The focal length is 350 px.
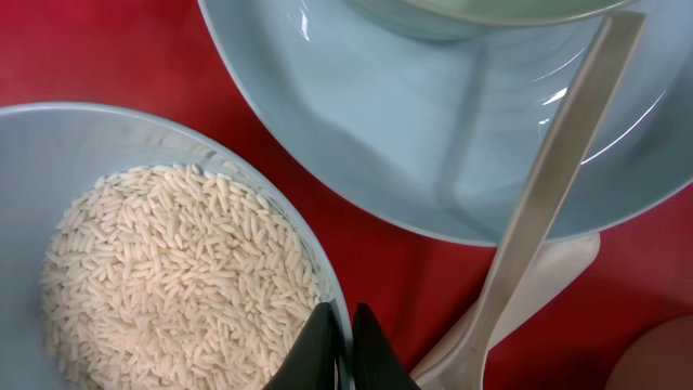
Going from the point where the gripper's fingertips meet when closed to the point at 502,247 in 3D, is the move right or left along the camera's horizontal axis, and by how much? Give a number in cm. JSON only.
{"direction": "right", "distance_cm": 4.5}

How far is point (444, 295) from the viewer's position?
0.416 feet

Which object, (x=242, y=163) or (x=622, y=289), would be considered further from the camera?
(x=622, y=289)

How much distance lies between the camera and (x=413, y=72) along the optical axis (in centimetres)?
11.0

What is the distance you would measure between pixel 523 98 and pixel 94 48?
0.14 m

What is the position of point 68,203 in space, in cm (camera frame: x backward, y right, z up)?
(-10.6, -8.5, -0.2)

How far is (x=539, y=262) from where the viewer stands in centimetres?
11.9

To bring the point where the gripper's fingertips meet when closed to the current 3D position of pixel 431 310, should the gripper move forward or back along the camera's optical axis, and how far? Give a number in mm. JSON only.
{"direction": "forward", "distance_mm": 32}

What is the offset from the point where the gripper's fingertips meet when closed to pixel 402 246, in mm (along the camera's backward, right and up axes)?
(-27, 20, 16)

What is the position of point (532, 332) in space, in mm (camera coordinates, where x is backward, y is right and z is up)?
(-132, 70, -52)

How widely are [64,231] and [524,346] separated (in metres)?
0.16

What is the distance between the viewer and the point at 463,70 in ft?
0.37

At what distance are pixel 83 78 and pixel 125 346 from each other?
0.08 m

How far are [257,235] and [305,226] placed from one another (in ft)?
0.06

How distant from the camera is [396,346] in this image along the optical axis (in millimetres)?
128

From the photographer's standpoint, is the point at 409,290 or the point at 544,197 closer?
the point at 544,197

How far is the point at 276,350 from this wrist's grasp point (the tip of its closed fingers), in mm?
27

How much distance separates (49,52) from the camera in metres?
0.10

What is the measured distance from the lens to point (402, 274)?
4.89 inches

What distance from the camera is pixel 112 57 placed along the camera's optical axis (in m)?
0.11

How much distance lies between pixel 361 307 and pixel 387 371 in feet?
0.10

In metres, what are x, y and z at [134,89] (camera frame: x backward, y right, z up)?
(-0.107, -0.066, 0.033)

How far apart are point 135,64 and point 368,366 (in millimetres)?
108

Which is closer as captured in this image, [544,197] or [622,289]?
[544,197]

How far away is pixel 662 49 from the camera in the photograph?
11.4cm
